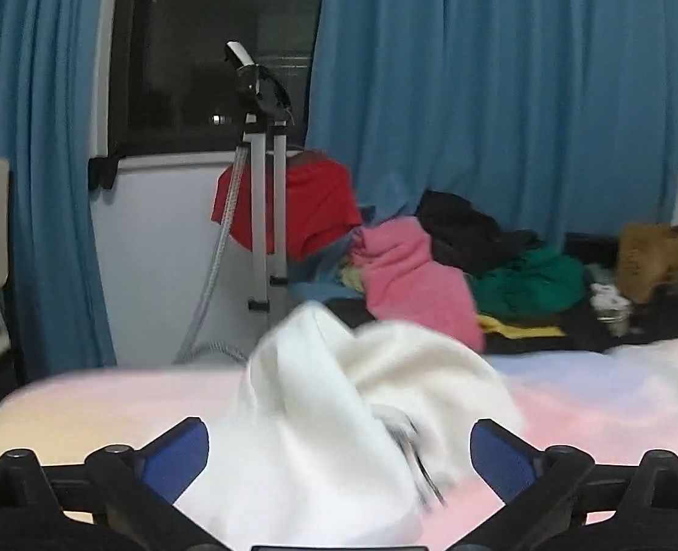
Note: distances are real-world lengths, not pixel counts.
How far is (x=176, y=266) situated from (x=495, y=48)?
1458mm

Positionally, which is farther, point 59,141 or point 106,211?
point 106,211

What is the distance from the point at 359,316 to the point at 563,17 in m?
1.471

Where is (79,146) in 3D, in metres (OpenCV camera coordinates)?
(-0.926, -0.483, 1.401)

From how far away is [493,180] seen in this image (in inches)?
65.24

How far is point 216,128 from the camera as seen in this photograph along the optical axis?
161.4 cm

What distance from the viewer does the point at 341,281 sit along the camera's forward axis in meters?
1.415

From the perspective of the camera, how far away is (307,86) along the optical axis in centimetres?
153.9

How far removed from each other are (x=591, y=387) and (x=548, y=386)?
0.204 ft

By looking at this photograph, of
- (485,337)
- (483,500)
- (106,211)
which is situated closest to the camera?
(483,500)

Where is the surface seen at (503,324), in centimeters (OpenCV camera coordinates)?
(43.6, 12.4, 114.6)

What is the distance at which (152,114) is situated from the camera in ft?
5.234

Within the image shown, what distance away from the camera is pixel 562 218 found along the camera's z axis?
167.8 centimetres

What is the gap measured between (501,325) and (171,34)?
61.65 inches

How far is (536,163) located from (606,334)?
0.831 m

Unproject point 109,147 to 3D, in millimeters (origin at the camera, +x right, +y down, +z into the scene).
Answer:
(-904, -523, 1593)

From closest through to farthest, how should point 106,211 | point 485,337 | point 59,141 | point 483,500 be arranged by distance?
point 483,500
point 485,337
point 59,141
point 106,211

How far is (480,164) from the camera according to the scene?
1628mm

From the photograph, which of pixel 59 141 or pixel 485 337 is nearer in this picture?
pixel 485 337

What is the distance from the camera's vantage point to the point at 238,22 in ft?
4.970

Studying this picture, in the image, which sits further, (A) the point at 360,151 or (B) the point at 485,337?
(A) the point at 360,151

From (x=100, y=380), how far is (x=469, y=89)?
1.566 meters

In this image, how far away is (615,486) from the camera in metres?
0.078
